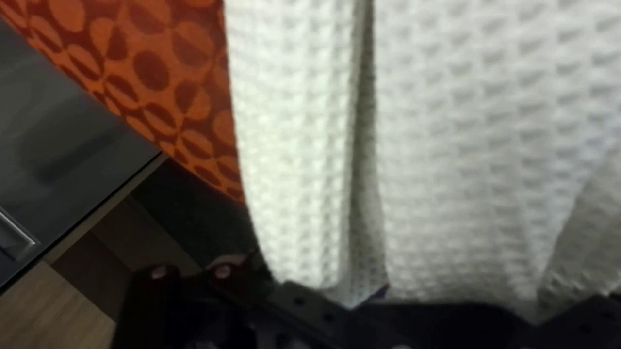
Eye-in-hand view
Input: Can you tell if the spot at pixel (293,284) is closer to the camera than the spot at pixel (72,189)?
(A) No
(B) Yes
Output: (B) Yes
Input: Give the depth of the spot at pixel (355,325) relative to the camera.
(A) 170 mm
(B) 35 mm
(C) 77 mm
Output: (C) 77 mm
Input: how far the spot at pixel (355,325) from the spot at pixel (72,189)
(A) 738 mm
(B) 371 mm
Output: (A) 738 mm
Input: From the camera, how far is the spot at pixel (88,200)?
(A) 692 mm
(B) 1019 mm
Output: (A) 692 mm
Input: At what distance from the camera does the spot at pixel (482,206) appear?
(A) 164 mm
(B) 86 mm
Output: (B) 86 mm
Input: If you stretched a string from the spot at pixel (293,284) straight to the spot at pixel (482,206), how long would it be?
(A) 51 mm
(B) 28 mm
Output: (A) 51 mm
Input: distance the spot at pixel (88,200) and the spot at pixel (594,278)
(A) 786 mm
(B) 506 mm
(C) 1220 mm
Output: (A) 786 mm
Input: For the spot at pixel (594,278) and the spot at pixel (22,217), whose distance to the camera is larger?
(A) the spot at pixel (594,278)
(B) the spot at pixel (22,217)
Output: (B) the spot at pixel (22,217)
